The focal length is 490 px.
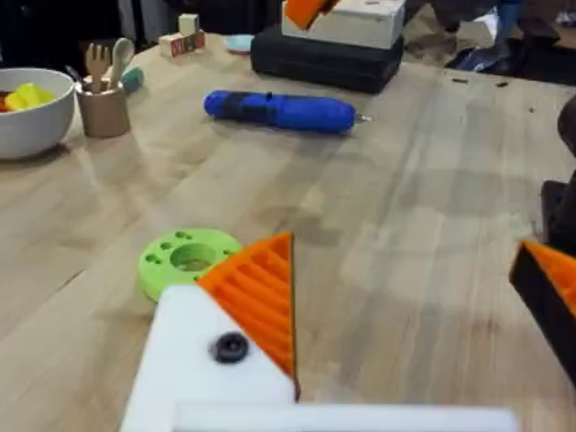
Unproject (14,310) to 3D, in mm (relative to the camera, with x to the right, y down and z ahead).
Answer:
(-214, 74, 381)

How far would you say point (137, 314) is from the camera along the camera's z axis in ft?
1.25

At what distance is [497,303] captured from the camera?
0.41 metres

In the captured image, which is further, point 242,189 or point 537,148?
point 537,148

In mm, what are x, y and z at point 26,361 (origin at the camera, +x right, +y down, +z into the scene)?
(-184, 102, 343)

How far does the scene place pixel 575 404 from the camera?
1.073 feet

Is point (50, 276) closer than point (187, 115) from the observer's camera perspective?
Yes

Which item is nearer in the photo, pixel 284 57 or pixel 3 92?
pixel 3 92

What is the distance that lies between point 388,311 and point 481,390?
0.09 m

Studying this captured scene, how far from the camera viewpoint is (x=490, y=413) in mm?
102

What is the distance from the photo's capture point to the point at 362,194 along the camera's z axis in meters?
0.54

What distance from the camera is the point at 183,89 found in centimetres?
78.9

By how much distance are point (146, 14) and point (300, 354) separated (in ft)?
9.12

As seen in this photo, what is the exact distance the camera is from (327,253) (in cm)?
45.2

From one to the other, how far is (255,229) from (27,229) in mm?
217

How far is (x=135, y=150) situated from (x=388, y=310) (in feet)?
1.25

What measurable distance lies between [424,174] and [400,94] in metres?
0.26

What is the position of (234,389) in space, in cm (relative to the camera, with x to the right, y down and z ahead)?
(-1.3, 4.2, 11.8)

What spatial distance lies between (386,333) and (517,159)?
0.37 metres

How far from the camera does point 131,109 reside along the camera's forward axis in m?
0.72

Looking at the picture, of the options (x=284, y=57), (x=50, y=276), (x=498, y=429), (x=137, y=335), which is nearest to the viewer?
(x=498, y=429)

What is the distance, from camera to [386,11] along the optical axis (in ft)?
2.52

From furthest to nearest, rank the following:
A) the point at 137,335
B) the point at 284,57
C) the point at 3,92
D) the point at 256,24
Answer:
1. the point at 256,24
2. the point at 284,57
3. the point at 3,92
4. the point at 137,335
